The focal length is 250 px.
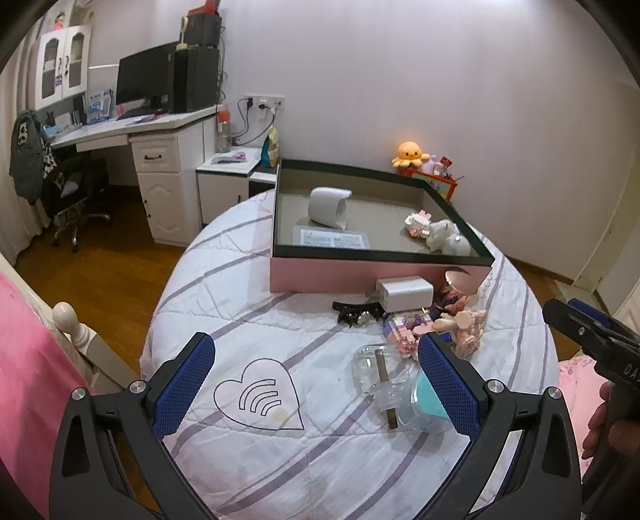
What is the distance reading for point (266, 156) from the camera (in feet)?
4.004

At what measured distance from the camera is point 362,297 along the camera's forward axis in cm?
25.6

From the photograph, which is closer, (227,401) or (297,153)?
(227,401)

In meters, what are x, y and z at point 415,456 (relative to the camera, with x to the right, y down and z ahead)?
(0.078, 0.149, 0.134)

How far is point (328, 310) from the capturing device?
0.776ft

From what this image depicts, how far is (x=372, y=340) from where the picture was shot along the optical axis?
0.217m

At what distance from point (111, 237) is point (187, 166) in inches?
32.64

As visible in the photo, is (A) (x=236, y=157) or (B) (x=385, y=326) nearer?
(B) (x=385, y=326)

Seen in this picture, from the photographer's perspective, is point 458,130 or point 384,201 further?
point 458,130

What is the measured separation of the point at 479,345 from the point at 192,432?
0.291 meters

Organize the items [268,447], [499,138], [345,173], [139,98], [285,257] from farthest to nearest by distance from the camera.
[499,138]
[139,98]
[345,173]
[285,257]
[268,447]

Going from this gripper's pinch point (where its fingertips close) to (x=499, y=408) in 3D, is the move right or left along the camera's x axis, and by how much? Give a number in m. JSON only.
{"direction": "right", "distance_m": 0.057}

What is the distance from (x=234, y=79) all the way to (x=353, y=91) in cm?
68.6

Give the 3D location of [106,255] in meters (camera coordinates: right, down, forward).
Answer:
(-1.270, -0.048, 1.110)

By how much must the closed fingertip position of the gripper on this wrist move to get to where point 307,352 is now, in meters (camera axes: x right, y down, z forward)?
(-0.005, 0.040, 0.067)

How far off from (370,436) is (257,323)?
0.136m

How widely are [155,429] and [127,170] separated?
2.227m

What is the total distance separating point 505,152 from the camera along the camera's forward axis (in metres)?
1.134

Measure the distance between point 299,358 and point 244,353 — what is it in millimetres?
45

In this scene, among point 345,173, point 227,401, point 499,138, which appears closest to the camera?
point 227,401

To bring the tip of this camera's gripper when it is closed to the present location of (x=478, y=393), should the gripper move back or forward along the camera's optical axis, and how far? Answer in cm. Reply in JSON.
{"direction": "back", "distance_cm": 7.1}

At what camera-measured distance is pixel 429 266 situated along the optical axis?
244 mm

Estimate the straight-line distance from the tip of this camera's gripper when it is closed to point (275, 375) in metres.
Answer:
0.077

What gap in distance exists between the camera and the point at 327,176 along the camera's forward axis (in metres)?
0.398

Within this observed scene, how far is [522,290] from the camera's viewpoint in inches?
12.06

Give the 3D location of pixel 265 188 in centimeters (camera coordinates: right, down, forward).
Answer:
(-24.1, -36.9, 116.9)

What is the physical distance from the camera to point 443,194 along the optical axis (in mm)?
1220
